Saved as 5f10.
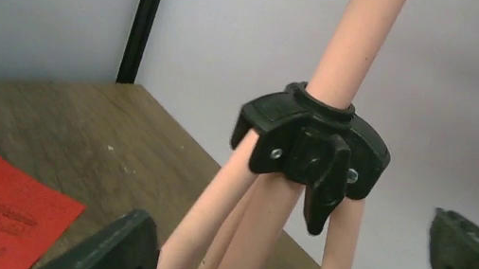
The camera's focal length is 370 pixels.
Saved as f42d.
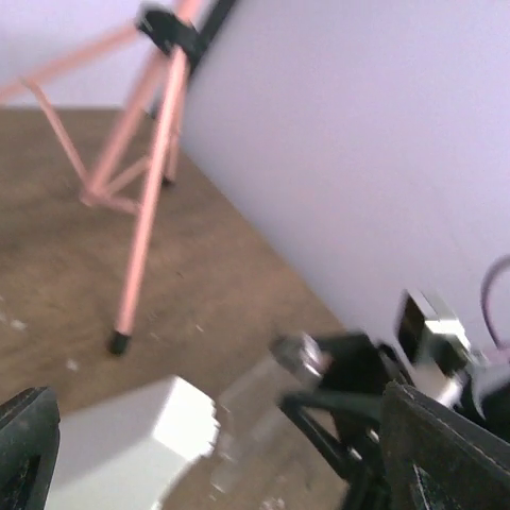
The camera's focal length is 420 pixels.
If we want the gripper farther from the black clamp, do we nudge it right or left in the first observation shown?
left
